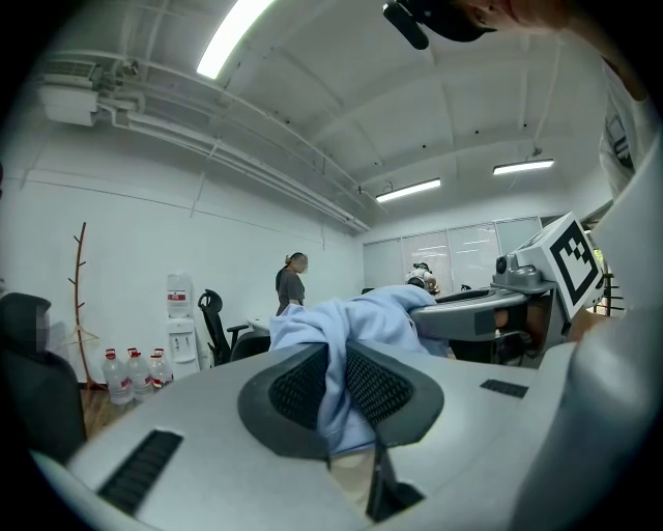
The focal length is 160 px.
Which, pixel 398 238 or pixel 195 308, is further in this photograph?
pixel 398 238

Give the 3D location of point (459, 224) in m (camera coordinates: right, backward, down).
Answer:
(2.619, -2.656, -0.812)

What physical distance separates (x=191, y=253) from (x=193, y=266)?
143mm

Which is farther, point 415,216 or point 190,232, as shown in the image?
point 415,216

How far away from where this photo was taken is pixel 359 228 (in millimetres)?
3781

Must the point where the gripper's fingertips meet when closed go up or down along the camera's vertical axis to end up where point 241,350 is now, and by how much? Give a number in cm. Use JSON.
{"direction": "down", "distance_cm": 11.5}

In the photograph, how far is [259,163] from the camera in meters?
1.592

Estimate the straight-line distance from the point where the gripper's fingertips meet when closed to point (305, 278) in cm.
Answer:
266.4

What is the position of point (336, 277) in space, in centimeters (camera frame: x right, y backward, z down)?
(8.3, -337.5, 29.4)

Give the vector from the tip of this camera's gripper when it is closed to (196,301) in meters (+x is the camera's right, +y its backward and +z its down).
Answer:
(-1.534, -1.297, 0.367)

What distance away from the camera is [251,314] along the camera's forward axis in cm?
191.3

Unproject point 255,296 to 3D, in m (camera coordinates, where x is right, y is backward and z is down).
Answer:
(-1.053, -1.995, 0.442)

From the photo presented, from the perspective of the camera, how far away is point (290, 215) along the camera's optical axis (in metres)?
2.635

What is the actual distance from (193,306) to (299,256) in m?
1.345

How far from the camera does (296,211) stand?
2760mm

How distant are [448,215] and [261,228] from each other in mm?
3602

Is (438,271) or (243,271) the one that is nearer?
(243,271)

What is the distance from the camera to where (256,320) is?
5.975 ft

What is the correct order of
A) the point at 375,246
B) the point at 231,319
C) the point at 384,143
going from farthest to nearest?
the point at 375,246 > the point at 384,143 > the point at 231,319

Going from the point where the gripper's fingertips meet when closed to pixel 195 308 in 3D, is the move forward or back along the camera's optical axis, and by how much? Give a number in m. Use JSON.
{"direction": "forward", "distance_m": 1.275}

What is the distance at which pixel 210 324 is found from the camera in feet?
3.502

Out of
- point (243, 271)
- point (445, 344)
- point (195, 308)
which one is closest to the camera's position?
point (445, 344)

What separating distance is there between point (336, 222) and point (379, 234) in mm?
1119

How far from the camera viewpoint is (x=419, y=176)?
112.20 inches

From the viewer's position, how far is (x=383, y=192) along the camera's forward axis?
3546 mm

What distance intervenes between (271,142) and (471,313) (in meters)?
2.467

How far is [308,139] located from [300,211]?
125.4cm
